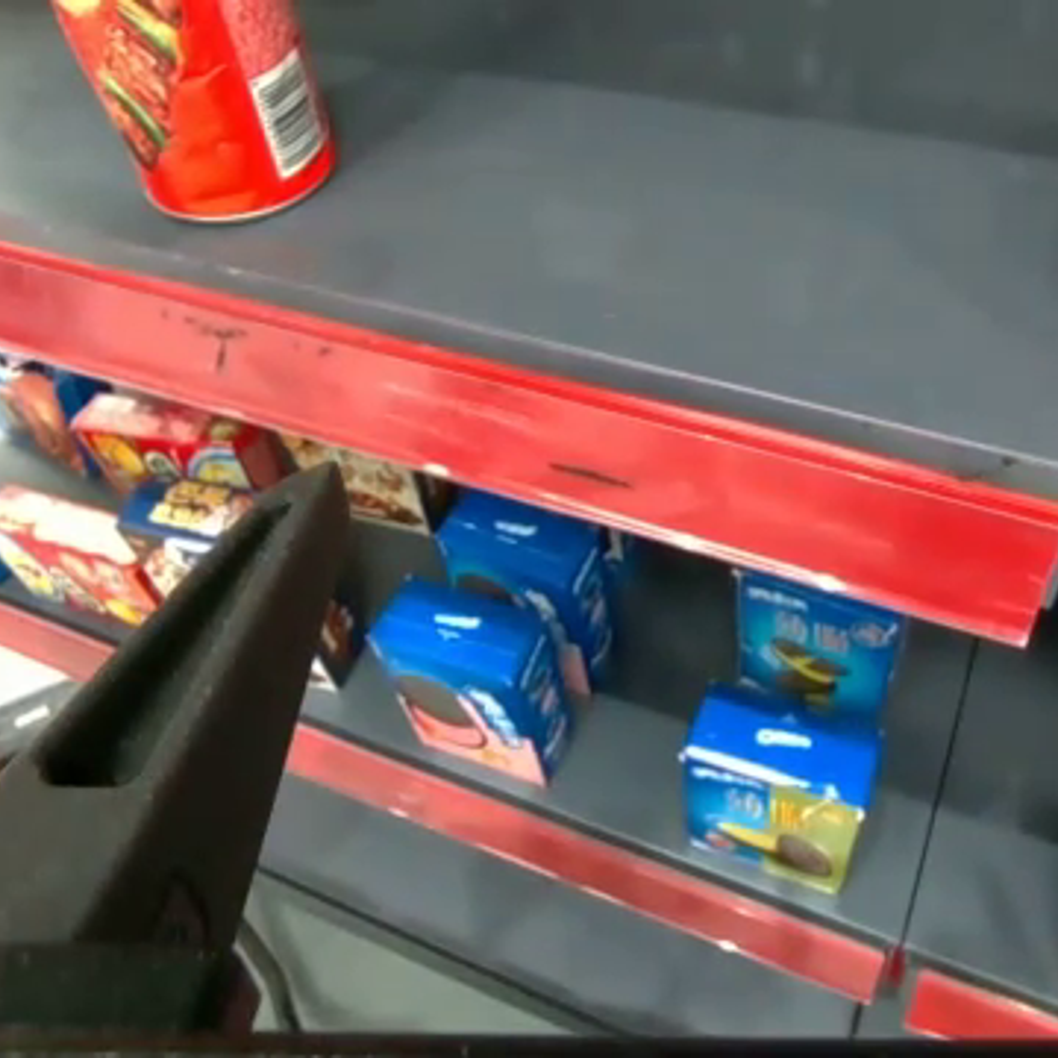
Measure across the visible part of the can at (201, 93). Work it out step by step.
True size: about 6.4 cm
Opposite edges: (112, 124), (304, 58)
Size in the image = sqrt((304 - 112)^2 + (124 - 58)^2) = 203 px
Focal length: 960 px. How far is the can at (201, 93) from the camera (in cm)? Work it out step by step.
Depth = focal length * true size / size in the image = 960 * 6.4 / 203 = 30.3 cm
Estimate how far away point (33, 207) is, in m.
0.33
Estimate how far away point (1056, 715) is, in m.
0.67
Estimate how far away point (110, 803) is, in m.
0.07
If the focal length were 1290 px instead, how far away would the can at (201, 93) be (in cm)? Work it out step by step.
Depth = focal length * true size / size in the image = 1290 * 6.4 / 203 = 40.7 cm
